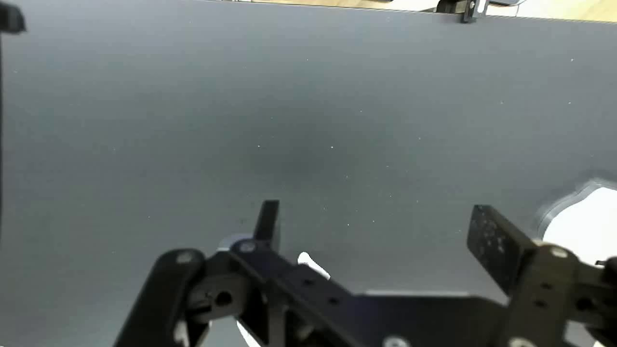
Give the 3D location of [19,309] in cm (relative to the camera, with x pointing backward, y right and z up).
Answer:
(-71.1, -58.3, -26.9)

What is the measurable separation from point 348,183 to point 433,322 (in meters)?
0.532

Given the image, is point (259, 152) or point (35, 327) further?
point (35, 327)

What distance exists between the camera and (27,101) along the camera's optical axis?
21.80 inches

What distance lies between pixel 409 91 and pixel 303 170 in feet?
0.701

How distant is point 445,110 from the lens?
572 mm

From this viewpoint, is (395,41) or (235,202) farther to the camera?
(235,202)

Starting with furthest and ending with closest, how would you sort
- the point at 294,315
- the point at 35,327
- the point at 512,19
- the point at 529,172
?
1. the point at 35,327
2. the point at 529,172
3. the point at 512,19
4. the point at 294,315

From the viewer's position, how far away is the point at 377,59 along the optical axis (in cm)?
54.0

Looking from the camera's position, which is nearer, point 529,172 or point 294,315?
point 294,315

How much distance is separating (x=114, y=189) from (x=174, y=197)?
0.333ft

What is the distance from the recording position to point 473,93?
1.848 feet

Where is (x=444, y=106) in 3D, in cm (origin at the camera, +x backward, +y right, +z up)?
(-56.9, 21.6, 11.1)

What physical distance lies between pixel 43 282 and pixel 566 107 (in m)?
0.992

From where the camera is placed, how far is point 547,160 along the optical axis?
609 mm

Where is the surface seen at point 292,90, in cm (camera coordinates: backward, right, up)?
(-55.6, -2.8, 13.3)

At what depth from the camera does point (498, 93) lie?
564mm

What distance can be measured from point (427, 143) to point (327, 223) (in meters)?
0.225

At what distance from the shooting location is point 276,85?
1.812 ft

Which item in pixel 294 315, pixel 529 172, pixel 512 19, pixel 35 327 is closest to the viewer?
pixel 294 315

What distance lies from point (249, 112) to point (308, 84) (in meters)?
0.104

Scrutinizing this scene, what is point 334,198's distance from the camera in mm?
628

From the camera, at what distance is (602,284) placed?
110mm
